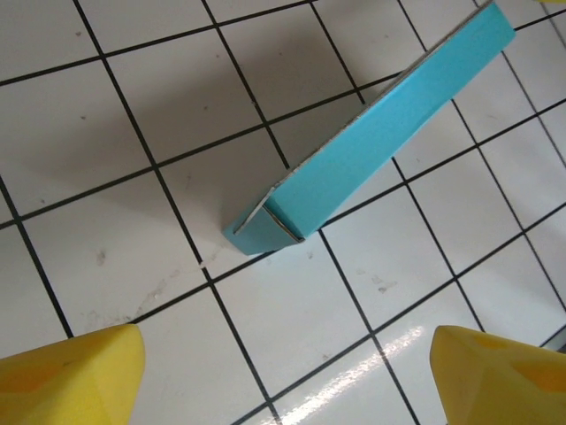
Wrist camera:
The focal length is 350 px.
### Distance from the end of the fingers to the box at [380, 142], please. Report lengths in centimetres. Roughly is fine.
11

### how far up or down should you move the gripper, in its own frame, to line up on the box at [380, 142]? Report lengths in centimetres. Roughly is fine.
3 up

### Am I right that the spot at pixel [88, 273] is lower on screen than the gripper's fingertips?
no

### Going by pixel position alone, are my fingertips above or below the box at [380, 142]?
below

